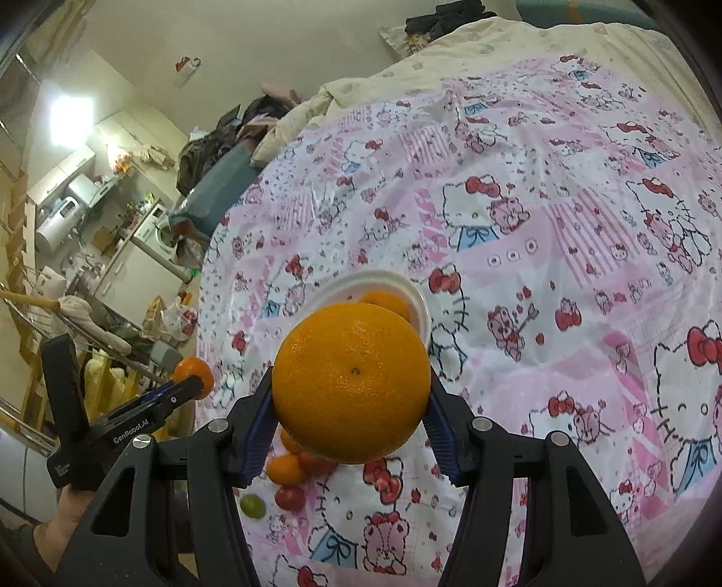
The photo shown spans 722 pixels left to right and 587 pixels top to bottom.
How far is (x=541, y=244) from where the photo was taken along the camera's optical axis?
9.10 inches

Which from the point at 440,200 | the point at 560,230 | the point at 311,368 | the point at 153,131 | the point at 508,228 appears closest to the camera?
the point at 311,368

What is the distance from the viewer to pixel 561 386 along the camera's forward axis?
17.3 centimetres

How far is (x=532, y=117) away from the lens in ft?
1.052

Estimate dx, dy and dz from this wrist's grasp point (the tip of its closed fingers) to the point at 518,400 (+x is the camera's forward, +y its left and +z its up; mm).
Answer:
(62, -140, -46)

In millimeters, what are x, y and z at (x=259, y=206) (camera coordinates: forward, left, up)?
(608, 213, 223)

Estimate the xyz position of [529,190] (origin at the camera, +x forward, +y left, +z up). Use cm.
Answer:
(26.2, -21.3, 13.2)

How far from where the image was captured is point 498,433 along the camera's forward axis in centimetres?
6.7

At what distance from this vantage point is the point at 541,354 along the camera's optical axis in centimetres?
20.1

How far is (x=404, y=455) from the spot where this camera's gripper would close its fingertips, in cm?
14.4

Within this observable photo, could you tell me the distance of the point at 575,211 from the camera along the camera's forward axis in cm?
21.6

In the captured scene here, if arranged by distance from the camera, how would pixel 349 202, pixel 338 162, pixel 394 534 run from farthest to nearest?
pixel 338 162 > pixel 349 202 > pixel 394 534

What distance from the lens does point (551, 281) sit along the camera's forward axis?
21.4 centimetres

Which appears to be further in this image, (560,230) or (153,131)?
(153,131)

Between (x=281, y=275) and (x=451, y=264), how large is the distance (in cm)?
29.6

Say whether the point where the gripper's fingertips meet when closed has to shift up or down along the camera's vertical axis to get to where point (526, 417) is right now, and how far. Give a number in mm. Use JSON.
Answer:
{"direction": "down", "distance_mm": 57}

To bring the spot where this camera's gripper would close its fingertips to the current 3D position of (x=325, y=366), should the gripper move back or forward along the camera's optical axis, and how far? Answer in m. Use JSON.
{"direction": "back", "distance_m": 0.040}

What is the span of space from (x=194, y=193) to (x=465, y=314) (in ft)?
2.180

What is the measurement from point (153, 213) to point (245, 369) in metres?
2.865

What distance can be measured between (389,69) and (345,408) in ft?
4.345

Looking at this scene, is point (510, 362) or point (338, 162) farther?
point (338, 162)

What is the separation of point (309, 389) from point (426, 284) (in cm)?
24.6

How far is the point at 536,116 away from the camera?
1.046ft

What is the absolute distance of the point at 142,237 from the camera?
2118mm

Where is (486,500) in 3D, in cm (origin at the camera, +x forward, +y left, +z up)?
(4.5, -3.0, -4.4)
